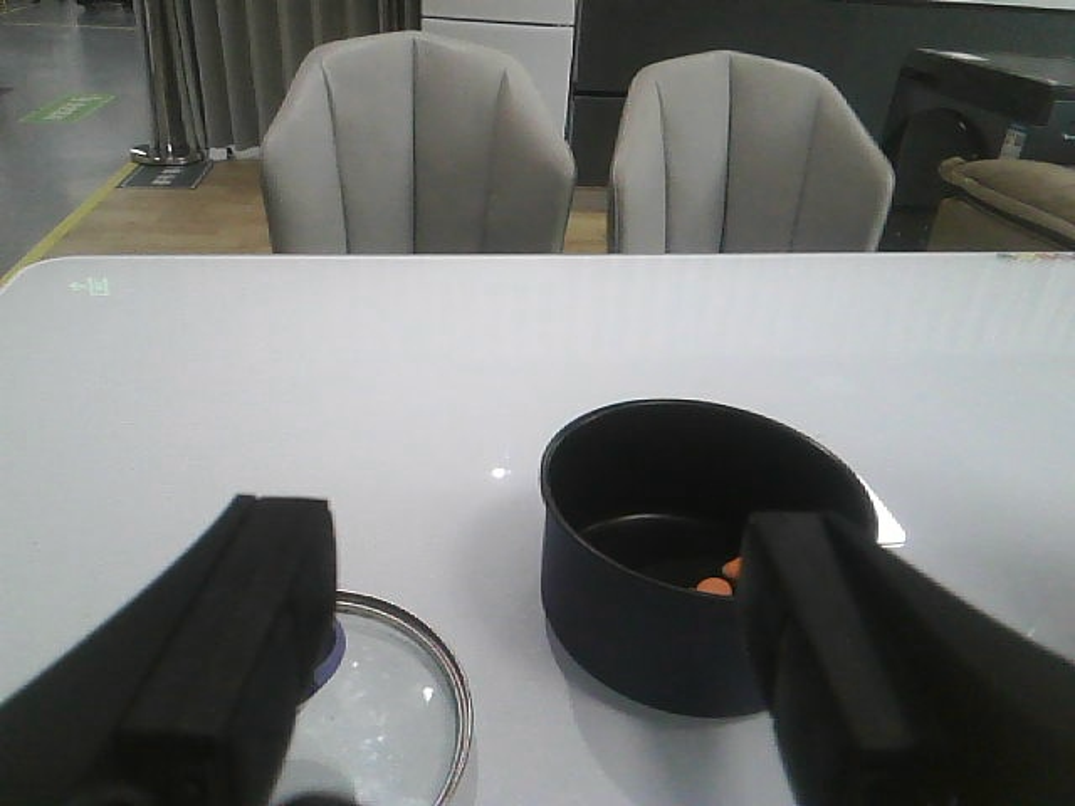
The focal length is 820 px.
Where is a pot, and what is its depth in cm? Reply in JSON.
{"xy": [672, 622], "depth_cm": 36.3}
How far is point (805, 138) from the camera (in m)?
1.387
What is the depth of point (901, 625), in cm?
8.4
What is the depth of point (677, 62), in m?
1.388
